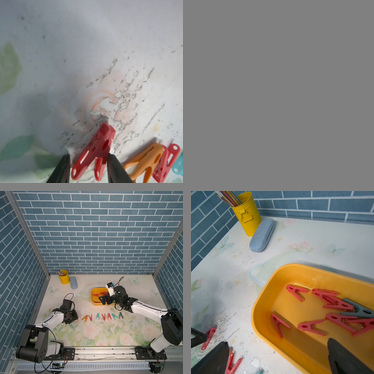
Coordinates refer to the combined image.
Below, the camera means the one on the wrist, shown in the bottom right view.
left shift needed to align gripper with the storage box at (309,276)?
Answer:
nope
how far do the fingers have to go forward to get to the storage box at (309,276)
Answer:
6.5 inches
